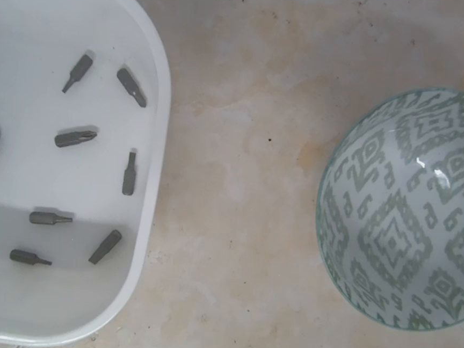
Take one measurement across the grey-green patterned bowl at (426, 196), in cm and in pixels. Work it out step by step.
True size ≈ 12.0 cm
Opposite edges: (426, 88), (426, 329)
Size in pixels = 329 - 88 = 241 px
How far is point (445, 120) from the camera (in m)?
0.202
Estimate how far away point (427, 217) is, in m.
0.234
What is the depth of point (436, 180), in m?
0.229
